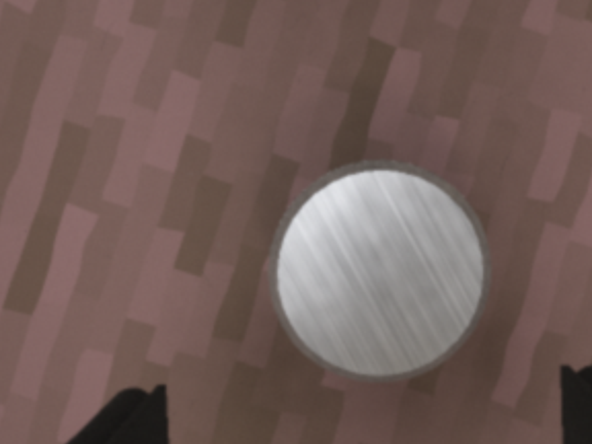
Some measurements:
What is the depth value of point (81, 253)? Tell me briefly.

Maybe 29.0 centimetres.

Say the depth of the can @ (379, 270). Tell me briefly.

The camera is 24.4 centimetres from the can @ (379, 270).

Between the can @ (379, 270) and point (38, 33), what's the distance? Tell me briefly.

I get 17.2 centimetres.

From where this photo was taken, how far away is point (389, 165)? Tell me briefly.

It's about 24.2 centimetres away.

Report the depth value at point (403, 260). Tell me briefly.

Around 24.3 centimetres.

